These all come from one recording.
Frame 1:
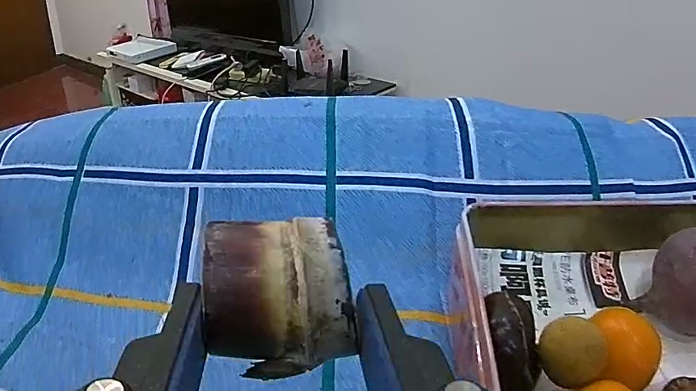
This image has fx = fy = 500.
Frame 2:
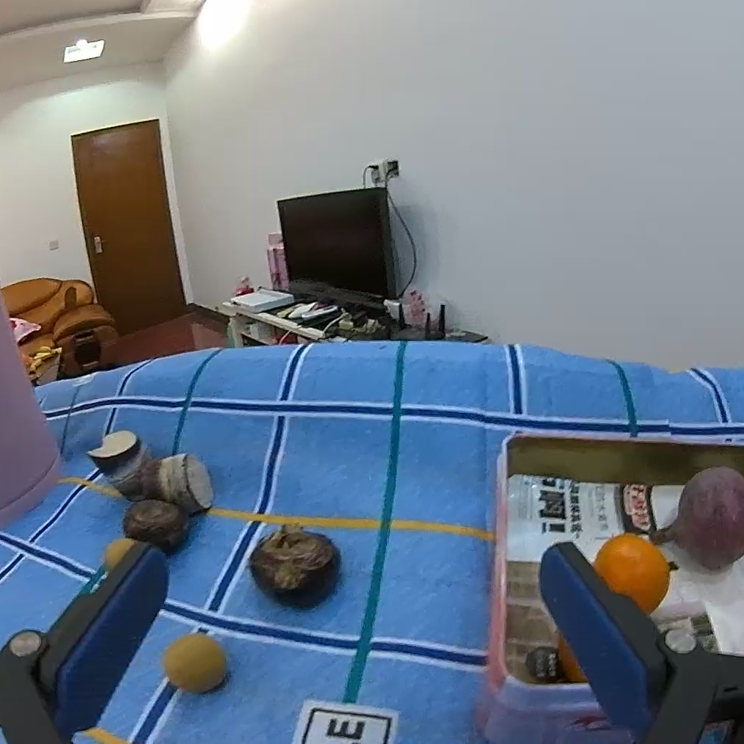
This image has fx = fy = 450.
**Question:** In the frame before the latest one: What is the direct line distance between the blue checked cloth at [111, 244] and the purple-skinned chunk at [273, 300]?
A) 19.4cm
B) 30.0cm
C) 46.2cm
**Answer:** A) 19.4cm

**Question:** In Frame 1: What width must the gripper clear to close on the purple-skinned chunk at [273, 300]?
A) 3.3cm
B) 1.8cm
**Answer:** A) 3.3cm

